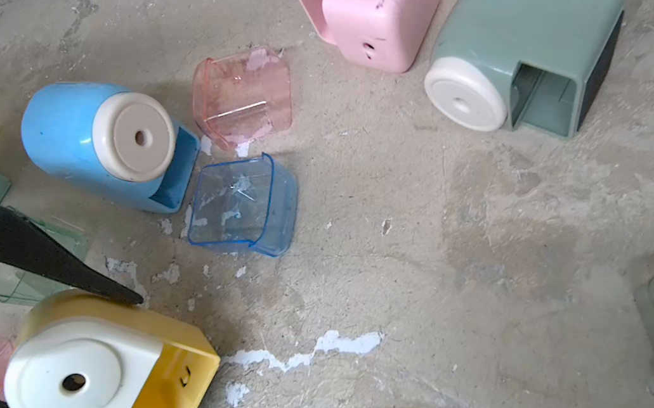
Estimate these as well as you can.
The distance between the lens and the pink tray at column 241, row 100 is 337 mm.
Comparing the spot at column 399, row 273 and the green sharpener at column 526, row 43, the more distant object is the spot at column 399, row 273.
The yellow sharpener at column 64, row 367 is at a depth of 198 mm.
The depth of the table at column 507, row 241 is 222 mm.
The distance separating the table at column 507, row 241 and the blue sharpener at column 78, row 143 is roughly 243 mm.
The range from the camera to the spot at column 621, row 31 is 234 mm.
